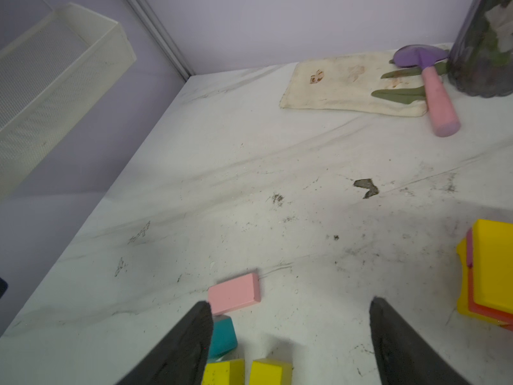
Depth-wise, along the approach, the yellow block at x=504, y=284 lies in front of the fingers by 39 millimetres.
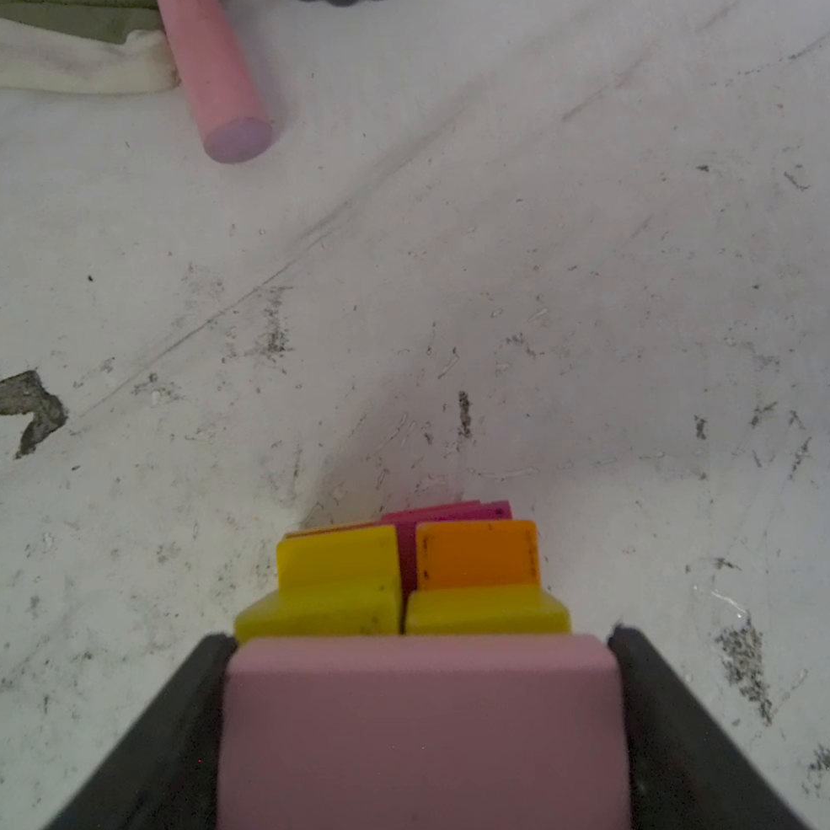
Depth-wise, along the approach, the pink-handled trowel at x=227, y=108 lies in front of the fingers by 153 millimetres.
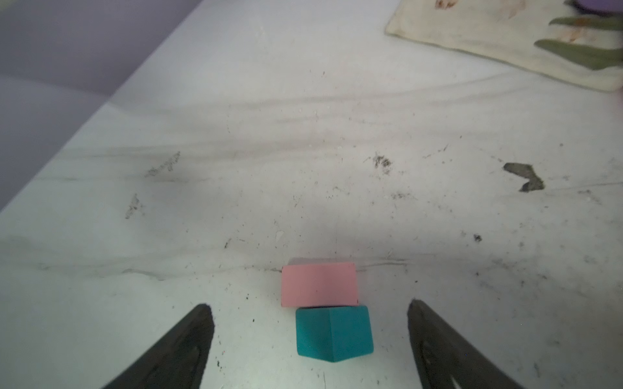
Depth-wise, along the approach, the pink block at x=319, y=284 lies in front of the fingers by 60 millimetres.
